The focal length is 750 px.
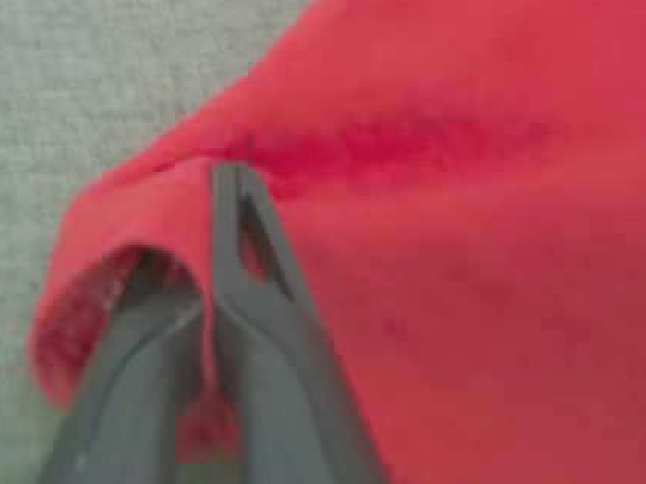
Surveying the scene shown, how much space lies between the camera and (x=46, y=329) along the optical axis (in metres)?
0.097

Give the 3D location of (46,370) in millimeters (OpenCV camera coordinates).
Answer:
(-38, 18, 100)

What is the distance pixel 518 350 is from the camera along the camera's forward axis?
0.412 feet

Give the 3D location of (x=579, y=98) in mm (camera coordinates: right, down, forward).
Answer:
(49, -28, 147)

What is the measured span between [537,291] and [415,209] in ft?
0.076

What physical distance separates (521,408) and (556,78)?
0.065 metres

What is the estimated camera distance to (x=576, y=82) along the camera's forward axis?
149 mm

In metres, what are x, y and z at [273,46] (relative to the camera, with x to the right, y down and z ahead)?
(-0.009, -0.037, 0.135)

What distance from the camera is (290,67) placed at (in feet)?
0.424

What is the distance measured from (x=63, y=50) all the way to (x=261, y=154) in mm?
40

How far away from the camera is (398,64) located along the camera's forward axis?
137mm

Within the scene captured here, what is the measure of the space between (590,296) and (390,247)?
0.035m

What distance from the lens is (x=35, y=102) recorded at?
0.116 metres

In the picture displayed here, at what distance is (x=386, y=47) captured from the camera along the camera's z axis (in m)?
0.139

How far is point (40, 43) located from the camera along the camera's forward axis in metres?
0.122

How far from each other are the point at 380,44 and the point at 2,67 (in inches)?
2.73

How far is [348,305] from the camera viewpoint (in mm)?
113
